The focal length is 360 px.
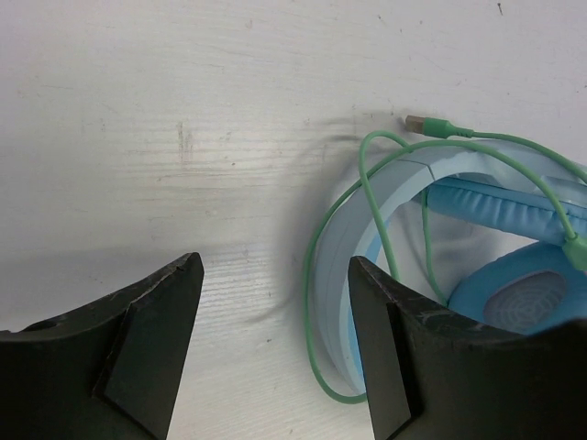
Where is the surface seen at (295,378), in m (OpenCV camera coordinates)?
(0.006, 0.102, 0.236)

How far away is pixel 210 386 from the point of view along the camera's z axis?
20.9 centimetres

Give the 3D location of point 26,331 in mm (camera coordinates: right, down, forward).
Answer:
(-54, 23, 74)

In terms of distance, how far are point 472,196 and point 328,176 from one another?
0.282ft

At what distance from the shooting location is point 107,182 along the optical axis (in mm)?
172

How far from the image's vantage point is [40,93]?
156 millimetres

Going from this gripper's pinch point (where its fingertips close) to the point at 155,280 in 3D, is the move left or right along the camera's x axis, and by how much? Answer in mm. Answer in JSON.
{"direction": "left", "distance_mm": 35}

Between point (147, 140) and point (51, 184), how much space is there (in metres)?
0.047

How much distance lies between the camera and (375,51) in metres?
0.235

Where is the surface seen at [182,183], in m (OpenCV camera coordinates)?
(-0.055, -0.021, 0.188)

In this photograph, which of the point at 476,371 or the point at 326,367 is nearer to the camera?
the point at 476,371

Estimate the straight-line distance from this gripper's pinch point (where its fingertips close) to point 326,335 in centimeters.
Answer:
7.4

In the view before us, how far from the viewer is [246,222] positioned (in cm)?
20.7

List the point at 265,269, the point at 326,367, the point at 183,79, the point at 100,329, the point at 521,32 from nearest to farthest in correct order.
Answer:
the point at 100,329
the point at 183,79
the point at 265,269
the point at 326,367
the point at 521,32

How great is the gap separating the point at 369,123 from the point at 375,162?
2.7cm

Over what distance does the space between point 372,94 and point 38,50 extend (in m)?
0.185

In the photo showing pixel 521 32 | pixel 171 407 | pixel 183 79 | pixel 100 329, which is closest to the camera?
pixel 100 329

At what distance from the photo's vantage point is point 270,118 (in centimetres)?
20.7

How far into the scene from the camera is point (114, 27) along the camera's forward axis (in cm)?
16.6

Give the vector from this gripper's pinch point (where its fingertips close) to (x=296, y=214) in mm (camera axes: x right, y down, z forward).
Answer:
(12, -23, 73)

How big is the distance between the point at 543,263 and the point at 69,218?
0.285m

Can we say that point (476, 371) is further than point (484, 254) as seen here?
No

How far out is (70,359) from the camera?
0.208ft

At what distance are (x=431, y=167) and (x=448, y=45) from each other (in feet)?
0.449

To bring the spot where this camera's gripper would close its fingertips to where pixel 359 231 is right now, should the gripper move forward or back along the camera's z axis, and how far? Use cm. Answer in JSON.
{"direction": "forward", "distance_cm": 3.5}

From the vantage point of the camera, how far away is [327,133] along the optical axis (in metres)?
0.226
